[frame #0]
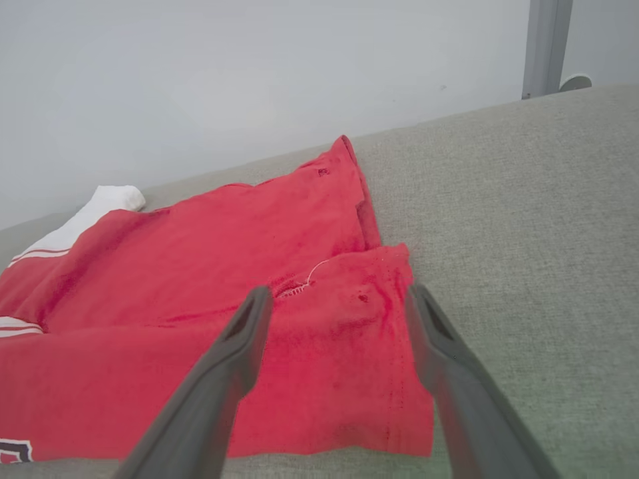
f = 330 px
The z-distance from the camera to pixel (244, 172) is 35.7 cm.
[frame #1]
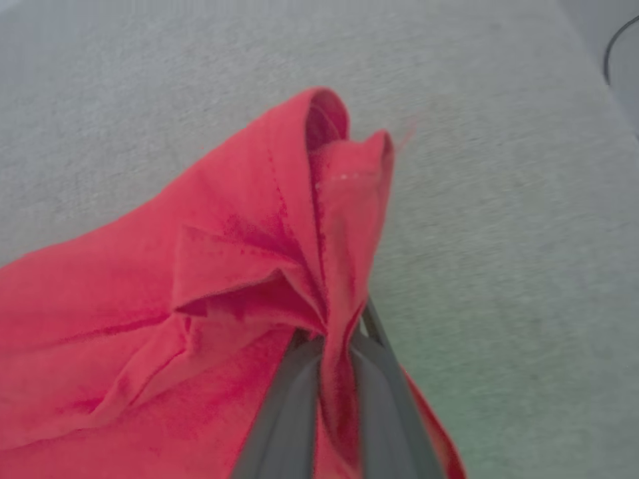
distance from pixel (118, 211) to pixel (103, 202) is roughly 1.3 cm
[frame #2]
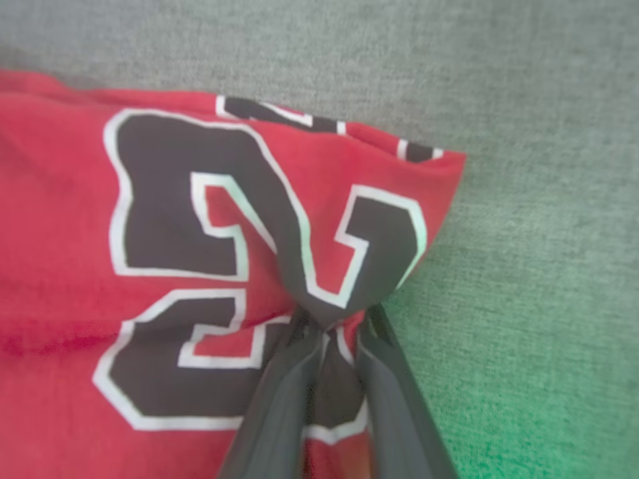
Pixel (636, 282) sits 7.4 cm from the camera.
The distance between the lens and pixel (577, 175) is 7.6 cm.
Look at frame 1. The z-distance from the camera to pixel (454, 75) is 18.8 cm.
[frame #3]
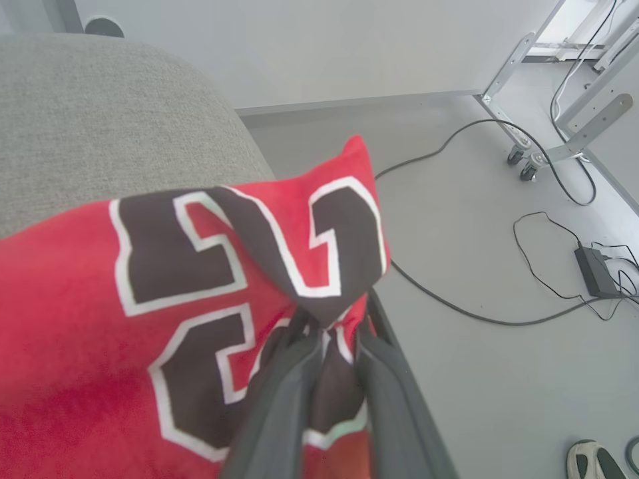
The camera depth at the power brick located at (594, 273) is 59.6 cm.
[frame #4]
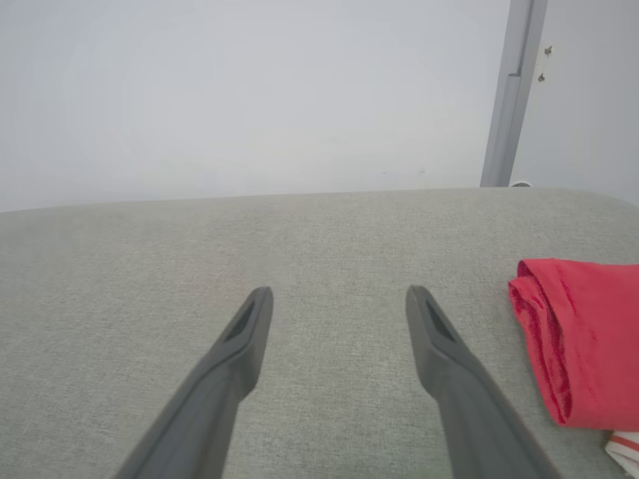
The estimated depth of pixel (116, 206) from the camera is 46.4 cm.
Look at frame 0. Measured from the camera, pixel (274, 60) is 45.2 cm away.
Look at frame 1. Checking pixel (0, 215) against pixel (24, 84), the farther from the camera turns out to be pixel (24, 84).
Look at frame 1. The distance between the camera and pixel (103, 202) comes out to 19.6 cm.
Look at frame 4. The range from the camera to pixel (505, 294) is 24.3 cm.
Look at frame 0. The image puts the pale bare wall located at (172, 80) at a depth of 47.7 cm.
